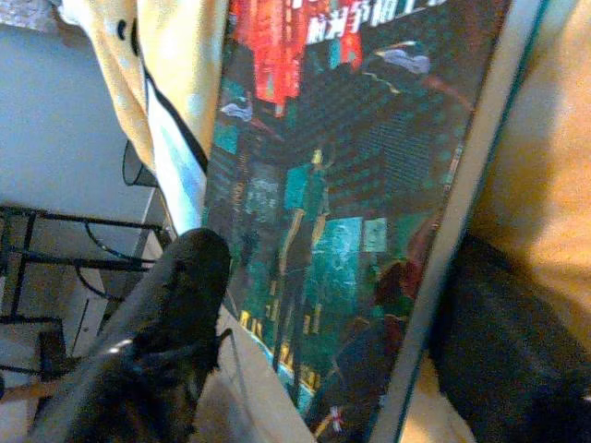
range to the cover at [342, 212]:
0.092 m.
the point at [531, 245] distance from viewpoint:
0.079 m.
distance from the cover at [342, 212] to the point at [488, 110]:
0.038 m.
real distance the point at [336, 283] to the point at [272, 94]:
0.074 m.
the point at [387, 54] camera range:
0.082 m.
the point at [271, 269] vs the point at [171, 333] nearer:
The point at [171, 333].
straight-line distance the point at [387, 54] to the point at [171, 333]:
0.072 m.
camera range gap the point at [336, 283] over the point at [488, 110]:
0.023 m.
